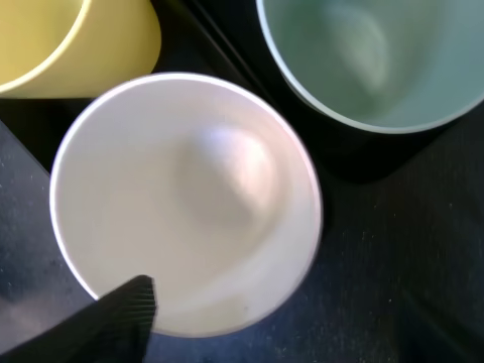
> left/right distance from the fingertips to the cream cup seen at (204, 202)
I need it in cm. Roughly is fine. Say it as you would aloud.
Left: four centimetres.
> Hey, is the hand aimed at the pale green cup seen at (397, 61) to within about 3 centimetres? Write 1 for yes and 0 for no.
0
